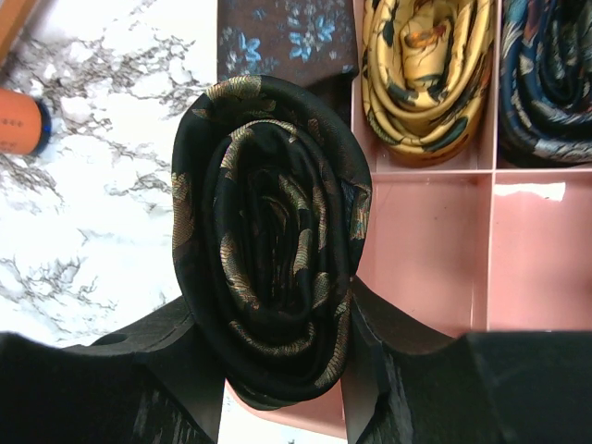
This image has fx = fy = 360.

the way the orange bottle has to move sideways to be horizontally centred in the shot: right.
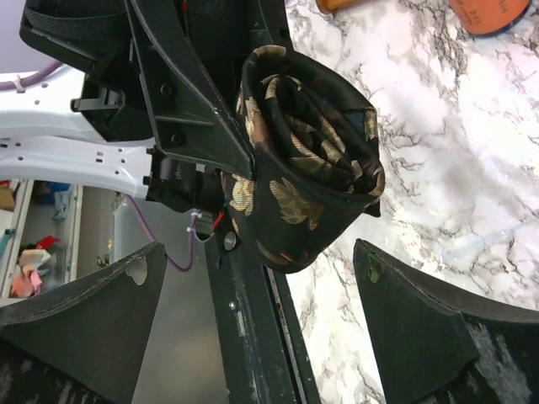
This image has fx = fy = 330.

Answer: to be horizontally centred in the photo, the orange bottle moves left.
